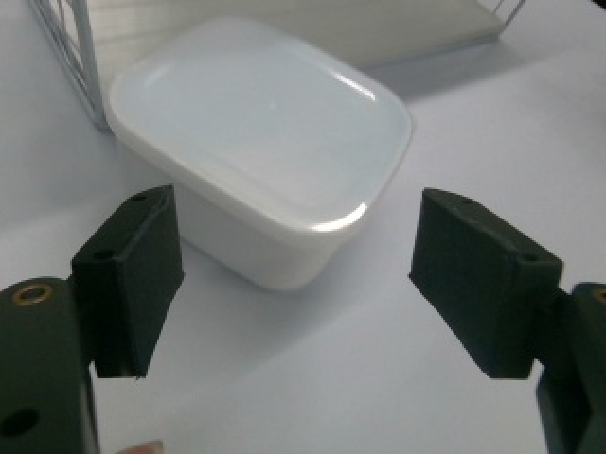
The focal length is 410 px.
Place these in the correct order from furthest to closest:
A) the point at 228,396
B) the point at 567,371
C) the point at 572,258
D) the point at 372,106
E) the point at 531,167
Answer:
the point at 531,167 > the point at 572,258 > the point at 372,106 > the point at 228,396 > the point at 567,371

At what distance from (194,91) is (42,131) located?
4.25 inches

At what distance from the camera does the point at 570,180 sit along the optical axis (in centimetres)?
32.7

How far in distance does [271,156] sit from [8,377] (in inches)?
5.12

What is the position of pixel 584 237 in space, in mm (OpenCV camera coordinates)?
(191, 7, 295)

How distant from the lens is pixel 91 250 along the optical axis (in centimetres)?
7.4

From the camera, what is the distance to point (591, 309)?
2.80 inches

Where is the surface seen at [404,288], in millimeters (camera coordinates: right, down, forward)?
(54, 33, 228)

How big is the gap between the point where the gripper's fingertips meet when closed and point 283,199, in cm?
5.2

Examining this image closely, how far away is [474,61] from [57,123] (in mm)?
352

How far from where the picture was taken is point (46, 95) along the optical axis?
0.772 feet

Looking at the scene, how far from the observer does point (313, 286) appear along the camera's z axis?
0.698 feet

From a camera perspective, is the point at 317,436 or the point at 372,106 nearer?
the point at 317,436

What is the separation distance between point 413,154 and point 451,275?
0.683 ft

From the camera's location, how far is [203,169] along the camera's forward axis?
15.6cm

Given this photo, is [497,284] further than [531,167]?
No

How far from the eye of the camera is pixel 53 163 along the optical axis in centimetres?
21.0

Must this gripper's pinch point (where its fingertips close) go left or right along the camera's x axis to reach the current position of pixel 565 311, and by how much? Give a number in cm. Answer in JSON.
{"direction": "right", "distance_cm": 5.0}

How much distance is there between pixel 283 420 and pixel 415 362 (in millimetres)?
73

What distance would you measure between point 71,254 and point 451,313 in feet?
0.56

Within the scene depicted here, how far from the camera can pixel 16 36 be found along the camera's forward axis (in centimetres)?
25.5

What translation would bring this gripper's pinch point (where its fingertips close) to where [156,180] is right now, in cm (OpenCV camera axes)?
(-6.0, -1.6, 6.6)

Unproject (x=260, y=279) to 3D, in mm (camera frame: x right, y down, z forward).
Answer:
(-21, 25, 195)

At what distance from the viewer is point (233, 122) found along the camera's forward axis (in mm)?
174

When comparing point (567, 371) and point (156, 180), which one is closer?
point (567, 371)

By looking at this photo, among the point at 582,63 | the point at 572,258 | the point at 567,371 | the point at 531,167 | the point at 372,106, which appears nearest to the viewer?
the point at 567,371

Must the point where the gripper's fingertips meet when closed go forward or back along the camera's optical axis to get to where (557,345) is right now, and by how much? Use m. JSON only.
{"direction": "back", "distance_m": 0.031}
